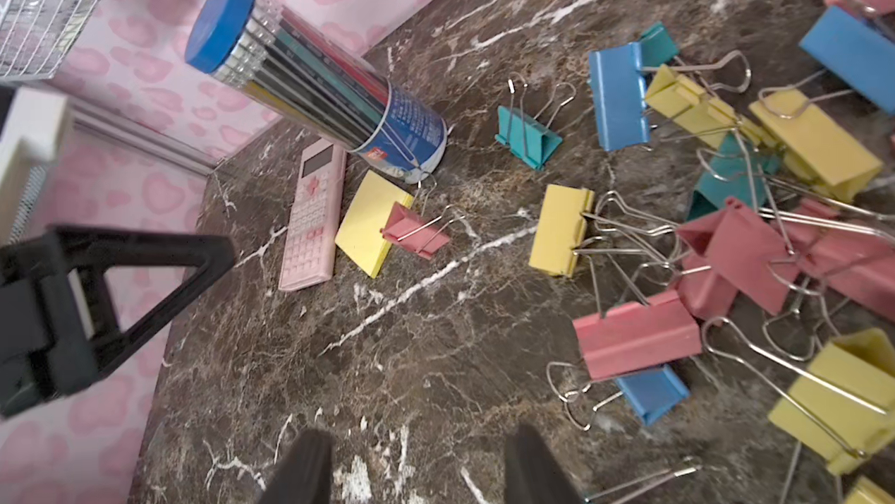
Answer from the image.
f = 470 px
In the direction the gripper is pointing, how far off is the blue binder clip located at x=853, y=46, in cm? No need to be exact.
15cm or so.
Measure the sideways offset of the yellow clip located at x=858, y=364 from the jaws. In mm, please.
I'd say 150mm to the right.
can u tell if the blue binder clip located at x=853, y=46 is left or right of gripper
From what I can see, right.
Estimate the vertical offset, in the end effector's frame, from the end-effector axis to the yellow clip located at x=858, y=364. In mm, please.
The TCP, moving up or down in the gripper's frame to center on the yellow clip located at x=858, y=364, needs to go 33mm down.
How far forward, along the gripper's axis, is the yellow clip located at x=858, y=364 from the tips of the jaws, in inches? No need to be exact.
2in from the fingertips.
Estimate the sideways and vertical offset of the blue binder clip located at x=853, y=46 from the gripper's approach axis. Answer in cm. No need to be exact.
Move the gripper 19cm to the right and 5cm up.
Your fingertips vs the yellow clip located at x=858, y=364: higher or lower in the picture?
The fingertips are lower in the picture.
